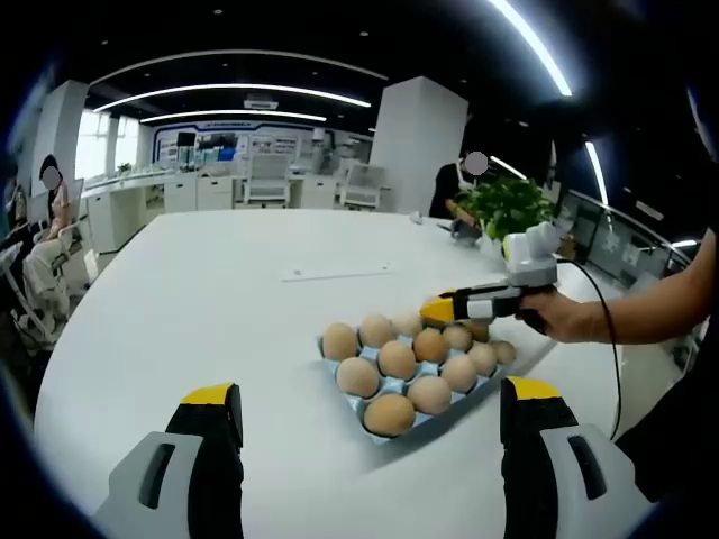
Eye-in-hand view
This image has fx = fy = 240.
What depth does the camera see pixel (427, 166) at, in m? 3.08
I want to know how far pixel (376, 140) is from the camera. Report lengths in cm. 353
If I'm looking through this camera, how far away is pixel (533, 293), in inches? 9
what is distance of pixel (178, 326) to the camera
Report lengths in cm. 25
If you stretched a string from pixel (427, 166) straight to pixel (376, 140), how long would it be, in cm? 108
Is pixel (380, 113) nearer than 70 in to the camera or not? No.
